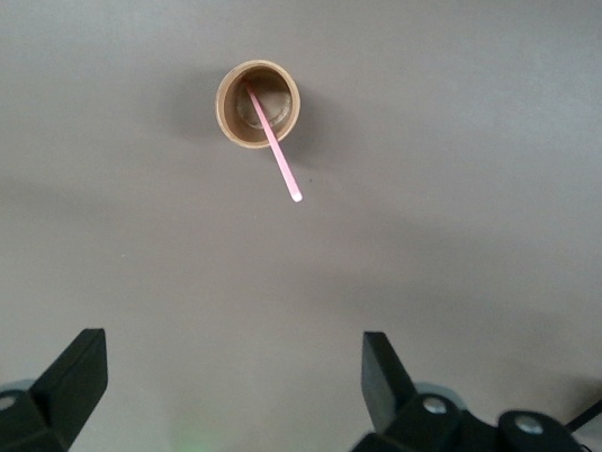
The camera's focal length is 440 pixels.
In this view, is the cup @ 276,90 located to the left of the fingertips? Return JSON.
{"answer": false}
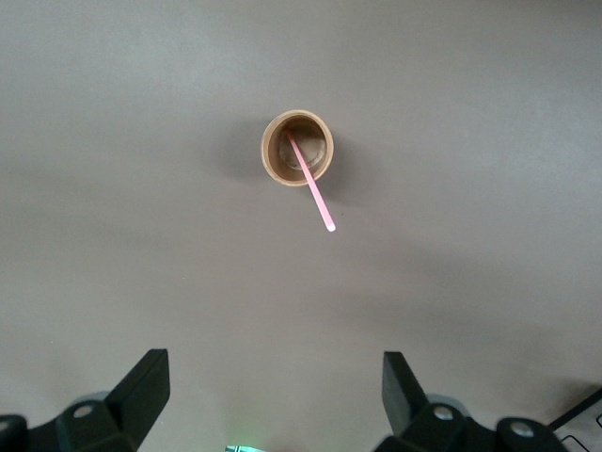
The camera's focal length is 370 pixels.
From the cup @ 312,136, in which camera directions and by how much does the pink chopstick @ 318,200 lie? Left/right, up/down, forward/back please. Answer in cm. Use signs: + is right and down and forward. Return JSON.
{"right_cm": 0.3, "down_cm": 9.7, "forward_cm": -11.7}
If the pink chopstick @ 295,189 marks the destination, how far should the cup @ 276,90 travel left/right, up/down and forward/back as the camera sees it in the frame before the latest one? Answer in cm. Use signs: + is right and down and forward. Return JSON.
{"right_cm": 1.4, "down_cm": 11.5, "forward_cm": -13.0}
